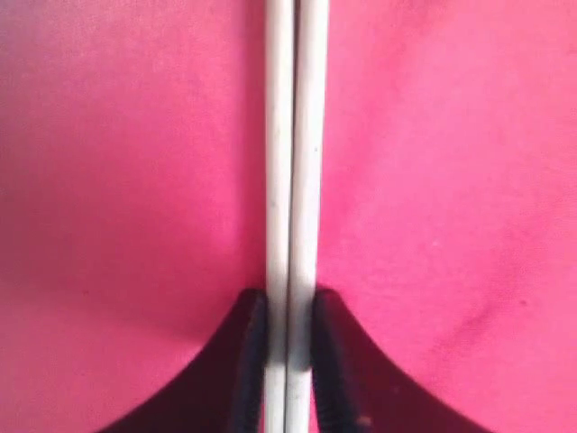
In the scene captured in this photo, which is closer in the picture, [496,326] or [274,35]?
[274,35]

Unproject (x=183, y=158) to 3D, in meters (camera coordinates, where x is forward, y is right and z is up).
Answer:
(0.103, -0.024, 0.009)

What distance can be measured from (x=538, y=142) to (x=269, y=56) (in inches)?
2.41

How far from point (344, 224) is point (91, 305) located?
7.1cm

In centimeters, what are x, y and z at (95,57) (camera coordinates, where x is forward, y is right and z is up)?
(9.6, -4.1, 3.0)

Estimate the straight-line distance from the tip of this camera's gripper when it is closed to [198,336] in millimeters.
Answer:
24

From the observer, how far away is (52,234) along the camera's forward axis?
0.112 metres

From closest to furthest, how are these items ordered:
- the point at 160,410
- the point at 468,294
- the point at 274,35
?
1. the point at 160,410
2. the point at 274,35
3. the point at 468,294

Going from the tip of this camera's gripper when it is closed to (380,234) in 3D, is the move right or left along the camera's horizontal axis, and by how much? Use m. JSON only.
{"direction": "right", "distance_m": 0.023}

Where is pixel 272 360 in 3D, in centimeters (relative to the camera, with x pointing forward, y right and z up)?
(11.4, -0.4, -4.1)

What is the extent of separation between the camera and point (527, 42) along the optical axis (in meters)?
0.091

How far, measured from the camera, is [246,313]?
10.0 cm

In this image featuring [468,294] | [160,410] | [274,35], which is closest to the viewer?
[160,410]

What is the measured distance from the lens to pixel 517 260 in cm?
10.8

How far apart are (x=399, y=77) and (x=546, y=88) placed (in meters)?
0.030

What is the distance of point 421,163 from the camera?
10.1cm

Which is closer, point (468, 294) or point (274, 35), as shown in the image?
point (274, 35)

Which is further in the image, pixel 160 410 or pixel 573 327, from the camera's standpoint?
pixel 573 327

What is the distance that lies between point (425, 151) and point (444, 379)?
0.065 metres

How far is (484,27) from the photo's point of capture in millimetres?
90

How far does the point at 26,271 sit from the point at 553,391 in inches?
5.69

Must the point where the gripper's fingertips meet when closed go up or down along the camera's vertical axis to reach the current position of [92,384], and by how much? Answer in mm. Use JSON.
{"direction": "down", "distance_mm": 22}

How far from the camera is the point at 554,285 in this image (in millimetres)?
110

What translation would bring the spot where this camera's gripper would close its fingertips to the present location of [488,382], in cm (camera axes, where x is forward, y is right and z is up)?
(0.2, 5.5, -1.8)

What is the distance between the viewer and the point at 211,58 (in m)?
0.095

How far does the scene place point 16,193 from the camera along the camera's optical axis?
109 millimetres

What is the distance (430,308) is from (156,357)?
7.6 centimetres
